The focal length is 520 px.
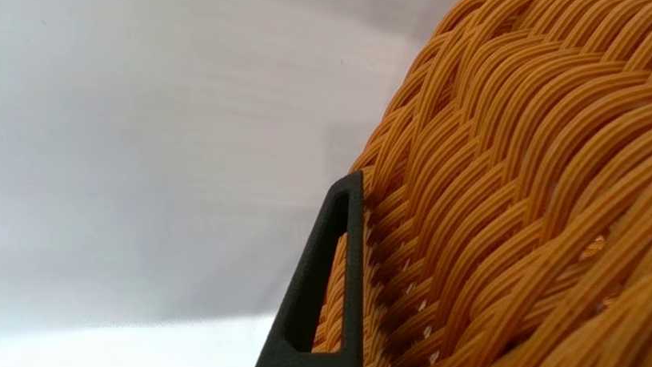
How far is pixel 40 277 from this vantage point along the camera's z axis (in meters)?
0.22

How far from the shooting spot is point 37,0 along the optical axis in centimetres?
16.6

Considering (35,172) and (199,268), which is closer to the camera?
(35,172)

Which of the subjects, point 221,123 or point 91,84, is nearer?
point 91,84

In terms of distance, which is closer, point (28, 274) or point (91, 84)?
point (91, 84)

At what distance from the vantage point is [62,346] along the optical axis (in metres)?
0.24

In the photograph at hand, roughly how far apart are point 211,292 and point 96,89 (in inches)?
4.44

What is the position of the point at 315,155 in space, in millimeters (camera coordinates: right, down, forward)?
(-4, -12, 235)

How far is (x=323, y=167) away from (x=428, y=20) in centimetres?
7.8

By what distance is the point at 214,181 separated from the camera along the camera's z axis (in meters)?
0.22

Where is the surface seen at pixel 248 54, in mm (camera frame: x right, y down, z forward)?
(-28, -47, 198)

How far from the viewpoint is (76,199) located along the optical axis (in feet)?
0.68

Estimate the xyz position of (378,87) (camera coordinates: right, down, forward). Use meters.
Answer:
(0.024, -0.041, 0.227)

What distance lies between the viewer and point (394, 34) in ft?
0.70

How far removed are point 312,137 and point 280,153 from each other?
1.5 centimetres

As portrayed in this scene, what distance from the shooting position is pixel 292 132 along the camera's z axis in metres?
0.22

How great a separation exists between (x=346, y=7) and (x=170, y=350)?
0.19 metres

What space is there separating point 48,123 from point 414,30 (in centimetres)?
14.1

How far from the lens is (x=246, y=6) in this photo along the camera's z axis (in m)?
0.19

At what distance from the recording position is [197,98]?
0.658 feet

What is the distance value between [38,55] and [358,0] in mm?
109

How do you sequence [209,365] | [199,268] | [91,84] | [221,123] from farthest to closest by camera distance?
[209,365], [199,268], [221,123], [91,84]

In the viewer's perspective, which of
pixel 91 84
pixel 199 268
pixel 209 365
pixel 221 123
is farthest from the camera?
pixel 209 365
